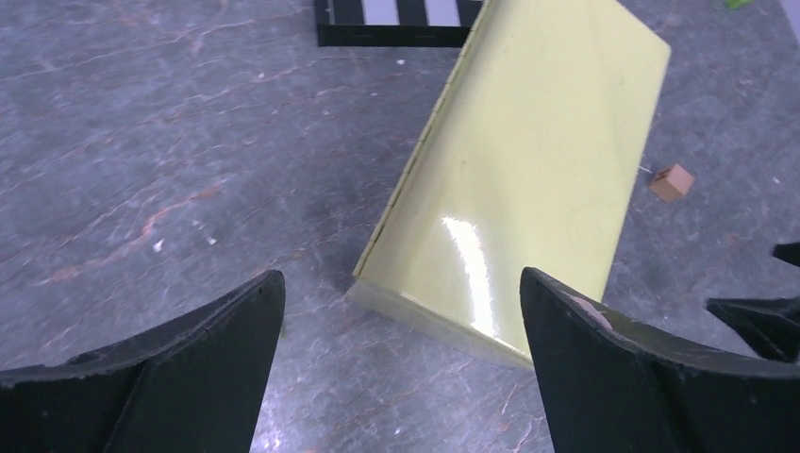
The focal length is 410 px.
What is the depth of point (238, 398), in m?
0.107
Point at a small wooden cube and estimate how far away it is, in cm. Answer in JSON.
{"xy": [674, 181], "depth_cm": 48.3}
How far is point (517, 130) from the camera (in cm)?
26.0
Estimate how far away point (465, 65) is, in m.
0.272
